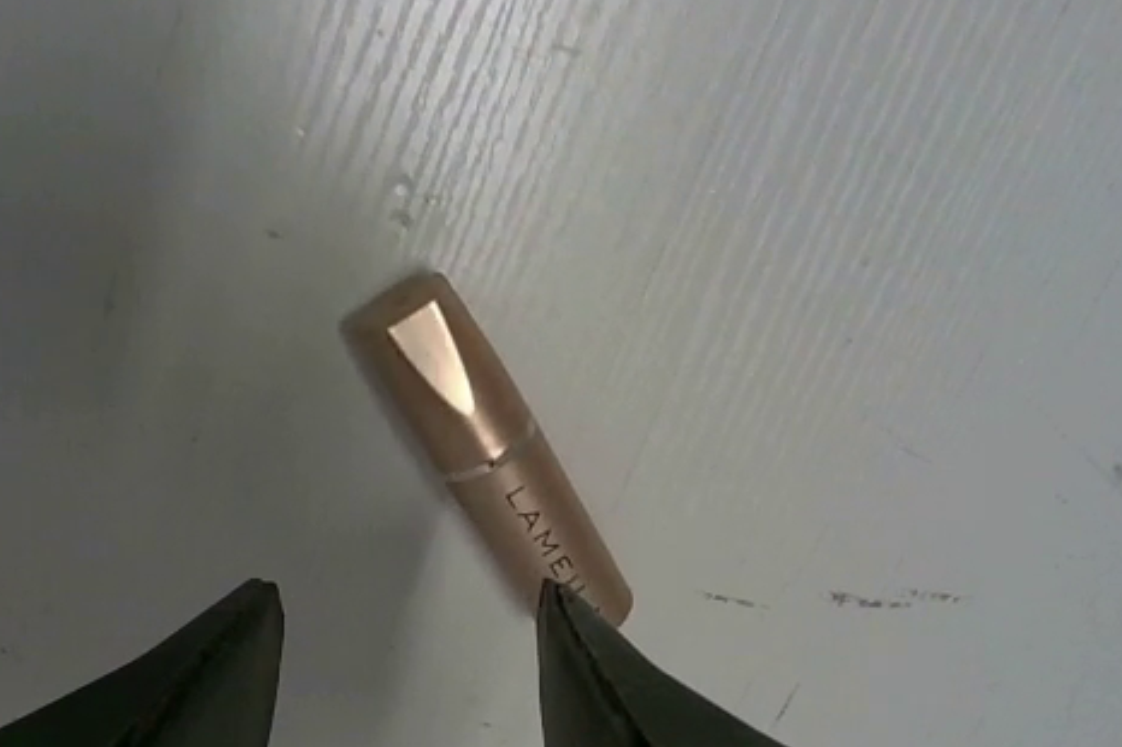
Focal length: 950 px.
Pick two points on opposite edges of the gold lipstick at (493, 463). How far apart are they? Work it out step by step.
Actual size ≈ 2.0 cm
Edges: (452, 491), (540, 432)
Size in the image = √((540 − 452)² + (491 − 432)²) = 106 px
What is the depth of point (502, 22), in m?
0.16
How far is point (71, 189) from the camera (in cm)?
15.7
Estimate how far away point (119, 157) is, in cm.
15.6
